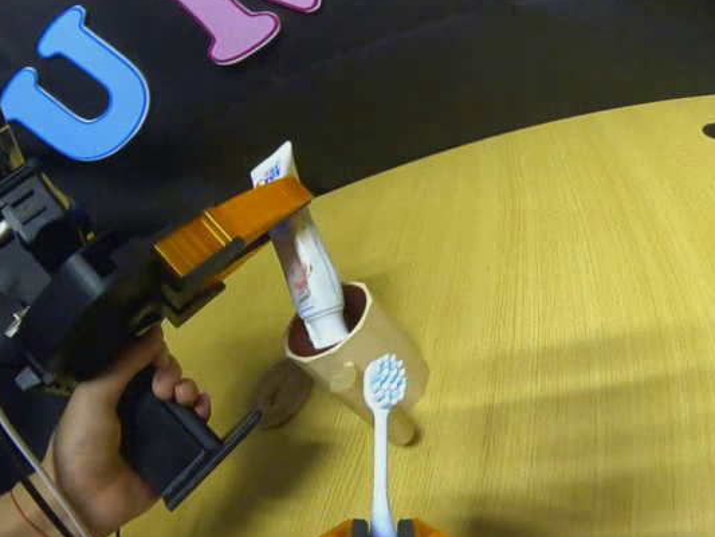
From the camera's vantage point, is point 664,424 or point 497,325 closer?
point 664,424

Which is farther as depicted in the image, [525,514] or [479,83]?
[479,83]

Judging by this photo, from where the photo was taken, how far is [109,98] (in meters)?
0.592

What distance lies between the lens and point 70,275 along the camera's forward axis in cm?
13.3

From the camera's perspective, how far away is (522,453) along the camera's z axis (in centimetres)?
23.2

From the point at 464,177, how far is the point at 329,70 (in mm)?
253

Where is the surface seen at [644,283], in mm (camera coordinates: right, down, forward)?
(216, 4, 274)

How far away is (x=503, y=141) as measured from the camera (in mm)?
578

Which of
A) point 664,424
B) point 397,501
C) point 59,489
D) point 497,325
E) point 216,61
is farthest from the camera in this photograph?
point 216,61

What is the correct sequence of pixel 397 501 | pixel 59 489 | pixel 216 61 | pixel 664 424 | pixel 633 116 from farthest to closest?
pixel 216 61
pixel 633 116
pixel 397 501
pixel 664 424
pixel 59 489

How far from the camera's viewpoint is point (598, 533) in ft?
0.532

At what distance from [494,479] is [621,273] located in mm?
205

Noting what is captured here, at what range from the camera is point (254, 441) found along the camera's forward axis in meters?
0.386

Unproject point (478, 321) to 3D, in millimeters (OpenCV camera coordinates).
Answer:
(101, 48, 346)

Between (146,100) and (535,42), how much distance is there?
58.1cm

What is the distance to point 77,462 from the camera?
0.164 meters

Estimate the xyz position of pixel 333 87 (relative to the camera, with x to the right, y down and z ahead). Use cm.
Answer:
(-3.7, -29.9, 57.3)

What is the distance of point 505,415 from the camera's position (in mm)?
261

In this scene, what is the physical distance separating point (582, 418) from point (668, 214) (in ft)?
0.757

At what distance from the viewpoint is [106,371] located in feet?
0.587

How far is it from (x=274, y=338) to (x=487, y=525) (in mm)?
361

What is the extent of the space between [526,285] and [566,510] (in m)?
0.213
